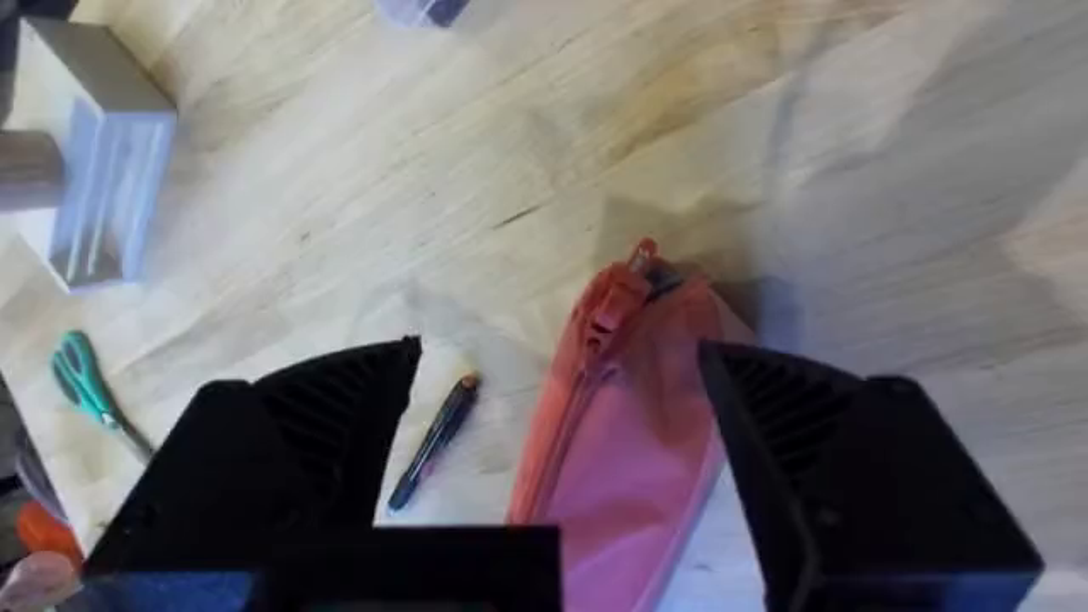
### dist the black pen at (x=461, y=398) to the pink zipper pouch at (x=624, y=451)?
146 millimeters

